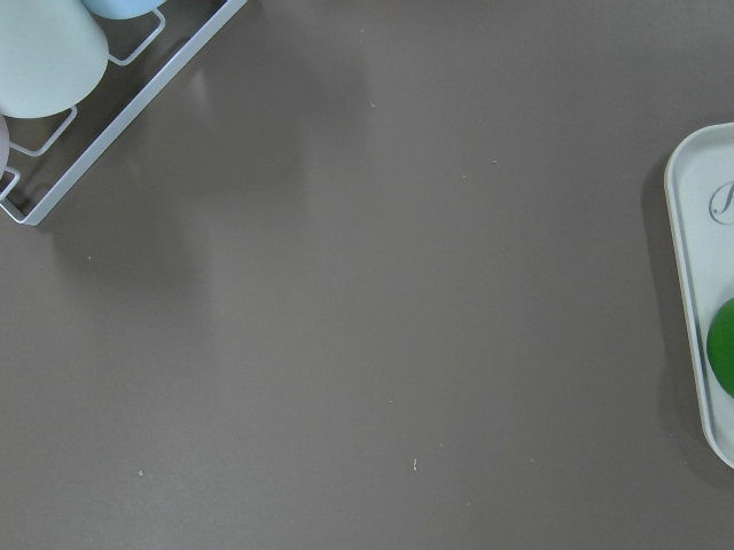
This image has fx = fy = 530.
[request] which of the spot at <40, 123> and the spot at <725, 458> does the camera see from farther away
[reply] The spot at <40, 123>.
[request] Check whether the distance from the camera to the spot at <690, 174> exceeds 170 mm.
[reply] Yes.
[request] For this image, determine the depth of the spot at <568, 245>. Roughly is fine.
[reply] 349 mm.
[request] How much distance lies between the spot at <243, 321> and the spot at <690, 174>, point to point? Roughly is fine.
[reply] 309 mm.
